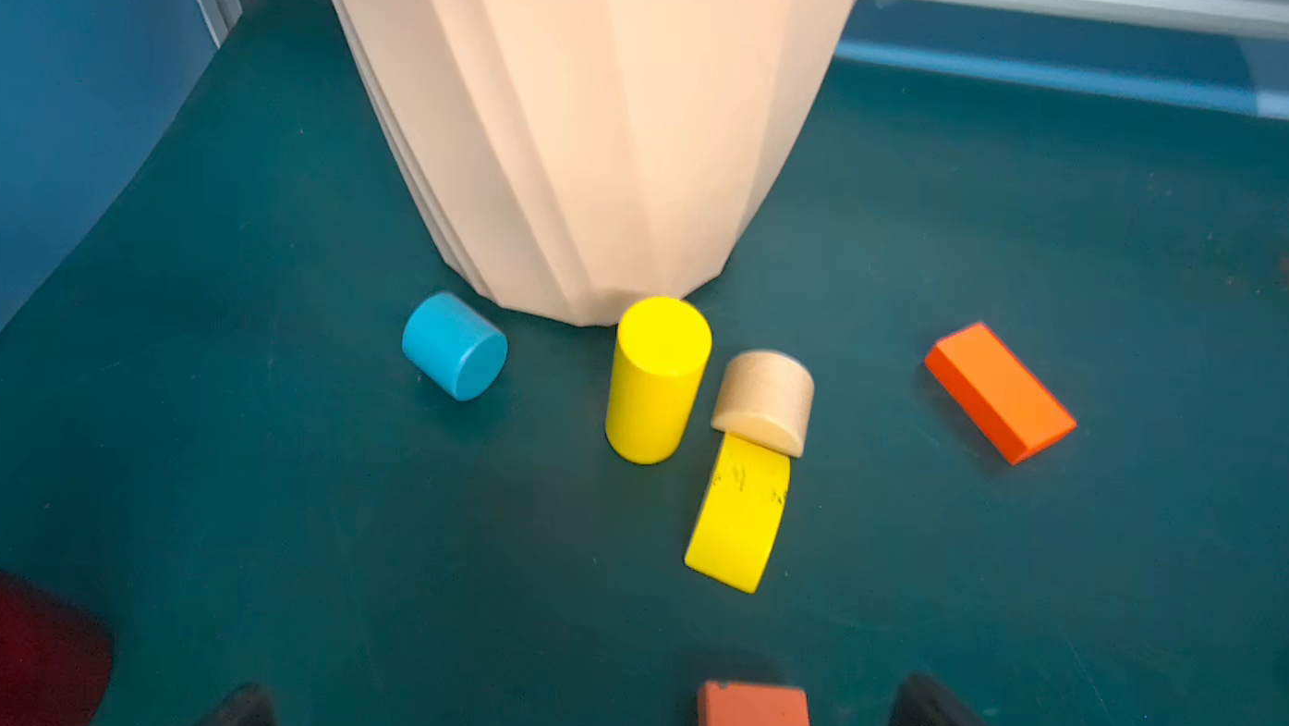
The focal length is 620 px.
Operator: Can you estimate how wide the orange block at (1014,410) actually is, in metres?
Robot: 0.027 m
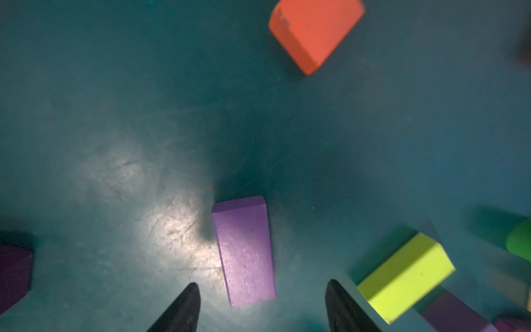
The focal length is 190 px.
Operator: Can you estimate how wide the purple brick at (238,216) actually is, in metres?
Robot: 0.028 m
